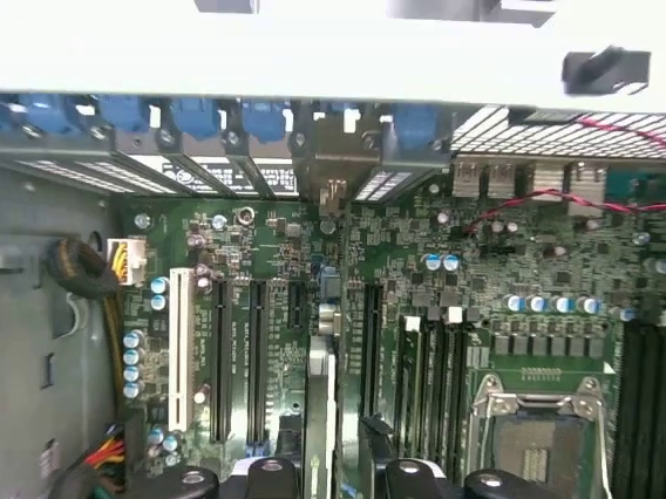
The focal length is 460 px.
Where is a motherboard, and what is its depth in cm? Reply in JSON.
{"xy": [444, 316], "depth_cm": 24.2}
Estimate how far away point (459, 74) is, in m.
0.097
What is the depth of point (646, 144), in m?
0.185
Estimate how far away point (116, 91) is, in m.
0.099
